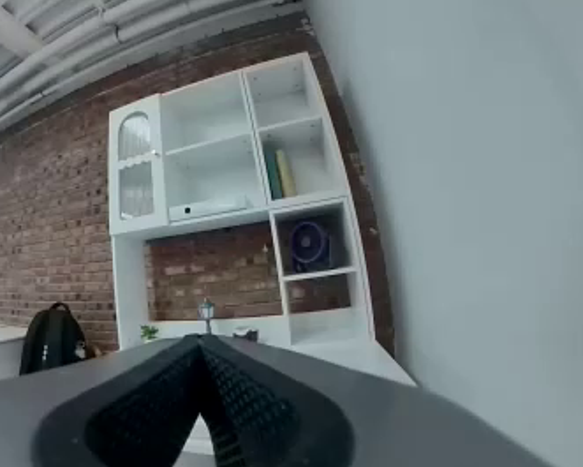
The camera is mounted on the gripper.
Operator: Identify the one closer to the camera: the spot at (231, 168) or the spot at (233, 32).
Robot: the spot at (231, 168)
Operator: Taking 70 centimeters as the threshold, is the spot at (238, 66) beyond it from the camera? True or false?
Robot: true
Operator: Which is closest to the camera between the fan @ (309, 242) and the spot at (83, 152)?
Robot: the fan @ (309, 242)
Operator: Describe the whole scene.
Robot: A tall white shelving unit with open compartments and one glass-paned door stands in a room, with a few items on its shelves and lower surface. There is a plain pale wall on the right, a dark backpack on the left and white pipes overhead. Dark gripper fingers show at the bottom of the view.
Operator: Need to know if the spot at (138, 254) is further from the camera than the spot at (243, 39). True or false?
Robot: false
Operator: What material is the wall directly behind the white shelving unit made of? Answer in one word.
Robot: Brick
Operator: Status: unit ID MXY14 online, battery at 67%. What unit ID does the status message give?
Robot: The unit ID given is MXY14.
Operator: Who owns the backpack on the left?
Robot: The photo can't tell me who owns the backpack.
